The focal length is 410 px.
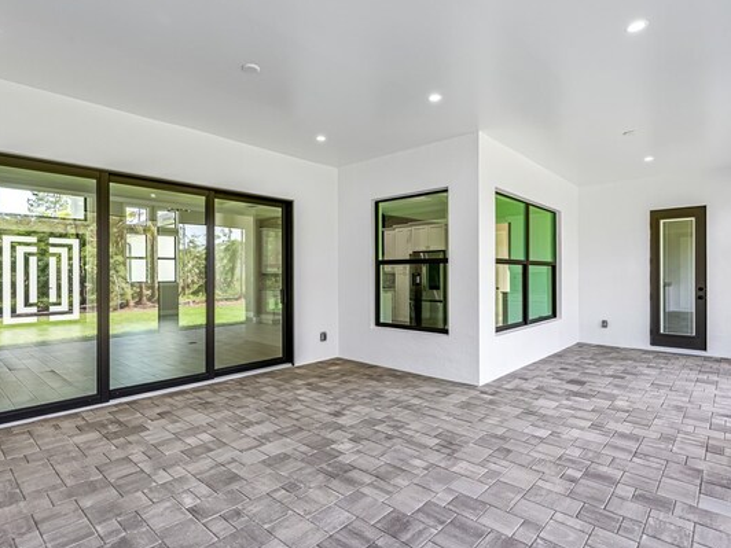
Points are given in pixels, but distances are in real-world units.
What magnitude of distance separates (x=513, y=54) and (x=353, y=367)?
4175mm

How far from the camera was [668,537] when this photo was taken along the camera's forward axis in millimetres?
2046

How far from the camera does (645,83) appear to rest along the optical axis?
3.48m

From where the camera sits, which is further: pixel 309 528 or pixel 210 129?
pixel 210 129

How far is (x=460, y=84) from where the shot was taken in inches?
140

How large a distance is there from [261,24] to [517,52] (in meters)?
1.84

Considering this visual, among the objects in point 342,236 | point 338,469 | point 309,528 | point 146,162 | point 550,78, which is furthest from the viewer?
point 342,236

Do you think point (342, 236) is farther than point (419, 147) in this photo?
Yes

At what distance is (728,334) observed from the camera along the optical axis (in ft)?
20.2

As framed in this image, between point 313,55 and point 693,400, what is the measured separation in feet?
16.1

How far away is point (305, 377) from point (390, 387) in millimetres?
1173

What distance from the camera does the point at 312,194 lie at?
6050 millimetres

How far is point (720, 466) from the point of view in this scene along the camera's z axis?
2791 millimetres

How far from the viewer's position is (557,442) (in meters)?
3.18

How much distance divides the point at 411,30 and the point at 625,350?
646 cm

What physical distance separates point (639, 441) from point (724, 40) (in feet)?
9.79

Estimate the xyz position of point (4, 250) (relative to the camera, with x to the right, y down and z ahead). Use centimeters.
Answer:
(-323, -21, 372)

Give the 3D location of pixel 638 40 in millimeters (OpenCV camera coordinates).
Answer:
(1897, -1623, 2843)

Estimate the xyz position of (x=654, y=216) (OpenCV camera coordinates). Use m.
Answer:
(4.81, -0.96, 6.80)

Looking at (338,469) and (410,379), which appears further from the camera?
(410,379)

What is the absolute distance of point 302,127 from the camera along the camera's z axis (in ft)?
15.1

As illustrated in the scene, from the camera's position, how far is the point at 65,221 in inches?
158

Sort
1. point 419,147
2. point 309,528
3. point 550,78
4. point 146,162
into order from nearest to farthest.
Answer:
point 309,528, point 550,78, point 146,162, point 419,147
